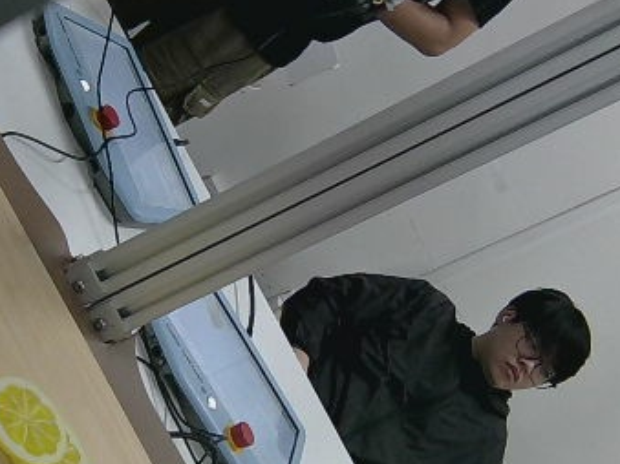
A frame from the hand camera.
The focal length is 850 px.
The range from the camera to the surface at (395, 253) is 2.6 meters.
From the lens, the surface at (196, 92) is about 1.7 meters away.
The surface at (227, 10) is at a depth of 1.6 meters.
In this image, the depth of the surface at (10, 236) is roughly 0.6 meters.
The surface at (48, 52) lies at roughly 1.0 meters from the camera.
